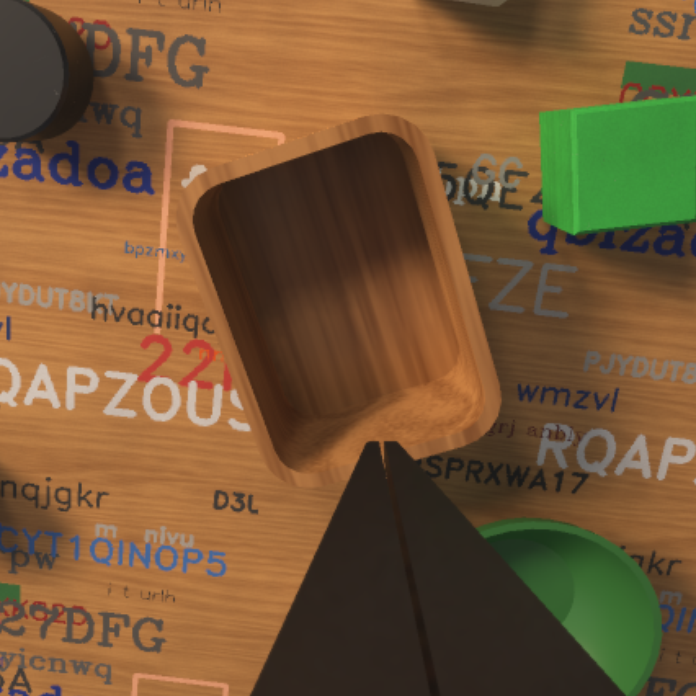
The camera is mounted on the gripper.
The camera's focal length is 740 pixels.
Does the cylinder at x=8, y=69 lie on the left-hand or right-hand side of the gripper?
left
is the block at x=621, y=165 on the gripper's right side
yes
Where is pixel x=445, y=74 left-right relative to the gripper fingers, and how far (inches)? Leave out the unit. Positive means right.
1.3
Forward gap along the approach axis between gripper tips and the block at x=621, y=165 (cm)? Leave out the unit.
11.2
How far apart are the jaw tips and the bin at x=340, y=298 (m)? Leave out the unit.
0.148
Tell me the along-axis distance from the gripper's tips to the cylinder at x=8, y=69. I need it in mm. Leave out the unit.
128
